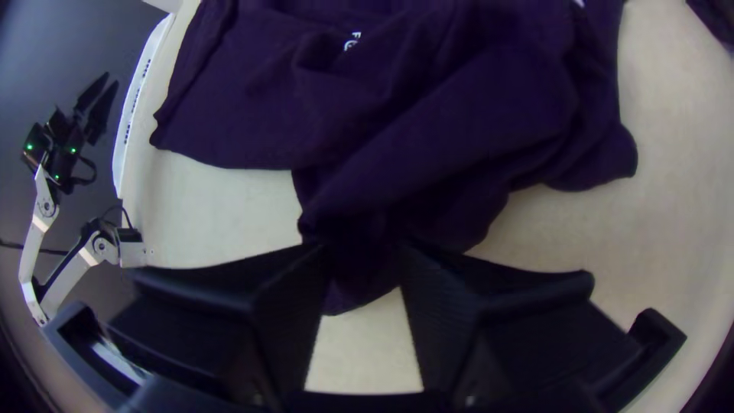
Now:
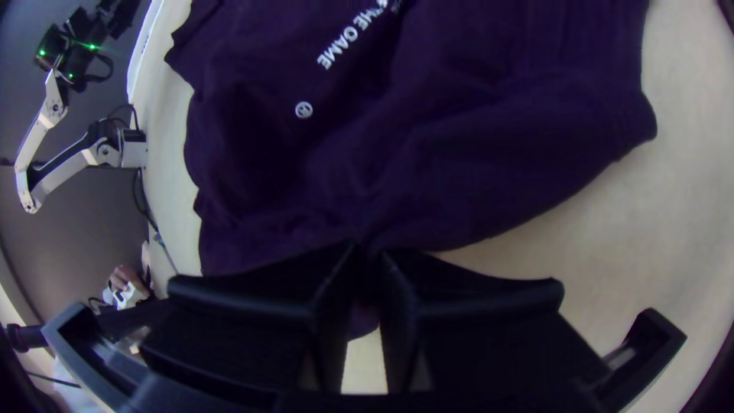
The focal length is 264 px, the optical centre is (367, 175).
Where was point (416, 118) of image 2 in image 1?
[441, 228]
